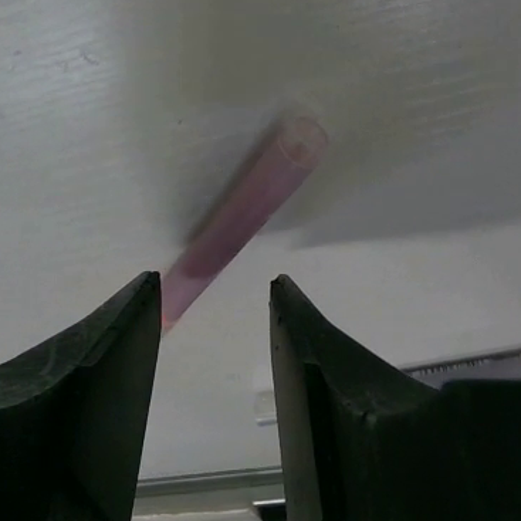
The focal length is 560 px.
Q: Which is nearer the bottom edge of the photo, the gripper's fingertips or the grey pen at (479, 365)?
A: the grey pen at (479, 365)
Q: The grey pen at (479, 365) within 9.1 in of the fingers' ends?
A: yep
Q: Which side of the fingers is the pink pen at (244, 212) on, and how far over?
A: 0.3 in right
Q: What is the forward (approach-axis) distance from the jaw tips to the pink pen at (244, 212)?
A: around 0.5 in
